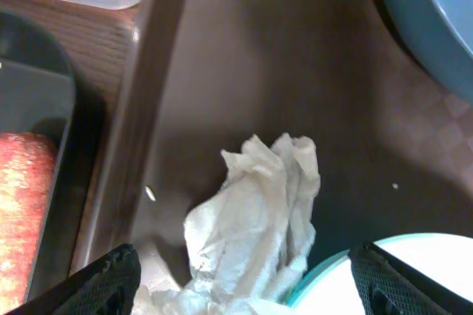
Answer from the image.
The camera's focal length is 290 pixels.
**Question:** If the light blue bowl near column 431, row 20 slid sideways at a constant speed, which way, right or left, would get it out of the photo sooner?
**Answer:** right

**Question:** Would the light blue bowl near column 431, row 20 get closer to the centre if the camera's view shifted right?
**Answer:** yes

